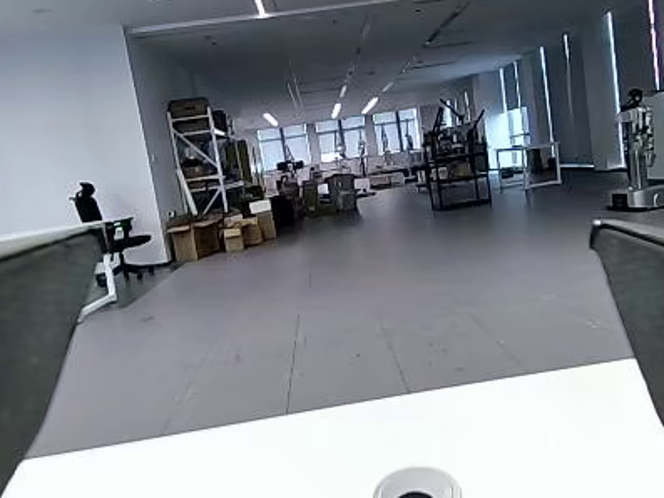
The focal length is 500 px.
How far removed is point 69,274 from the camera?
90 mm

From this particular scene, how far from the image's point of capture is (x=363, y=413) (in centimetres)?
51.1

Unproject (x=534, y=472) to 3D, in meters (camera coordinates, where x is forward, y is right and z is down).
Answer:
(0.386, 0.157, 0.173)

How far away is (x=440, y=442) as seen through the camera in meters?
0.447

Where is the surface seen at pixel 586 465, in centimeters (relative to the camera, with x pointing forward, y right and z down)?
(38.3, 19.8, 16.9)

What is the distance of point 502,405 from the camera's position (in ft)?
1.573

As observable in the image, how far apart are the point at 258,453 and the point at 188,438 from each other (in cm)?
8.8

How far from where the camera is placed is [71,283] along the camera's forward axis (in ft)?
0.296

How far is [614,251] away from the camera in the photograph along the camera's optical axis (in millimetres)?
83

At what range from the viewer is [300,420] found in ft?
1.714

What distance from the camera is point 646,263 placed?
0.073 metres

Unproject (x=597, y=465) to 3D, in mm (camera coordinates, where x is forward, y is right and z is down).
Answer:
(381, 206, 168)

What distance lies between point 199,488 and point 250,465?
1.71 inches

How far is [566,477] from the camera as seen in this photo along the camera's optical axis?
37.5 cm

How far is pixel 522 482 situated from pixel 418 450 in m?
0.092
